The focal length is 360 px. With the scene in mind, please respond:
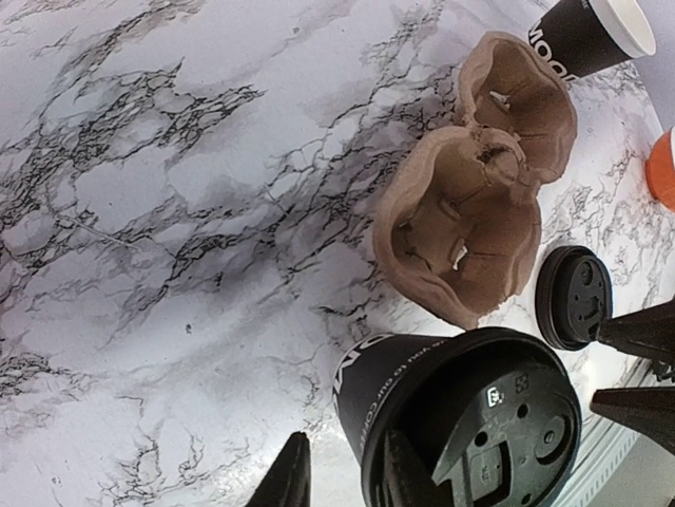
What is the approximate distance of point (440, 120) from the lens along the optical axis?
234 mm

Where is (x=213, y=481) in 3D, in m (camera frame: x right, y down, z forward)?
(-0.078, 0.132, 0.176)

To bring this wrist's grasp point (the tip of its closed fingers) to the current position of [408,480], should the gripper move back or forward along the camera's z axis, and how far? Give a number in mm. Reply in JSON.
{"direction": "back", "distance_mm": 26}

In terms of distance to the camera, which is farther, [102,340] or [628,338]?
[102,340]

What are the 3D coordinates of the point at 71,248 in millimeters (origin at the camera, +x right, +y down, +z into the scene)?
(-153, -7, 159)

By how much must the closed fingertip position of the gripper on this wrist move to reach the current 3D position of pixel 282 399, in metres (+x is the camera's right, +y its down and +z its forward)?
(-0.036, 0.027, 0.099)

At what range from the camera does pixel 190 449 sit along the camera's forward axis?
17.3 centimetres

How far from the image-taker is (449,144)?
0.183 meters

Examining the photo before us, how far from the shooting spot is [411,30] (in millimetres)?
233

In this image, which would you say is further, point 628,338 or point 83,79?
point 83,79

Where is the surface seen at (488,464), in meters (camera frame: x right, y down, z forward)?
(0.043, 0.061, 0.089)

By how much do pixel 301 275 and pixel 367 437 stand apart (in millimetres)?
116

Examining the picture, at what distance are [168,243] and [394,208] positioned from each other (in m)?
0.122

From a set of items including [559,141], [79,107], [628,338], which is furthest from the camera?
[559,141]

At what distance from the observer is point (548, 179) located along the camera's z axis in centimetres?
20.9

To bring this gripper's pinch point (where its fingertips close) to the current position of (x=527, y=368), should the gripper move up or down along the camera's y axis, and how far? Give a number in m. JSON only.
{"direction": "up", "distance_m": 0.021}

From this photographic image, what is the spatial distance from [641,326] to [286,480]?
135mm

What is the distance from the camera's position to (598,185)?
0.959ft

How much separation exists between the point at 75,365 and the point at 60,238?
0.073 meters

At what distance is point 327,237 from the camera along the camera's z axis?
0.205 meters

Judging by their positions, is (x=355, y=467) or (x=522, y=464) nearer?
(x=522, y=464)

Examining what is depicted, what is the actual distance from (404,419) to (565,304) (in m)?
0.205

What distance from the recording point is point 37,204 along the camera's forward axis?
0.153m

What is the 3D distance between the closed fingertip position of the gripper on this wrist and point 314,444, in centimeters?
11.9

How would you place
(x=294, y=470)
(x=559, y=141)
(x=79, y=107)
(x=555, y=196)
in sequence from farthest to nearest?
(x=555, y=196), (x=559, y=141), (x=79, y=107), (x=294, y=470)

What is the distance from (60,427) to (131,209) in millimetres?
138

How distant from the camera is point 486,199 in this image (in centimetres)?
21.3
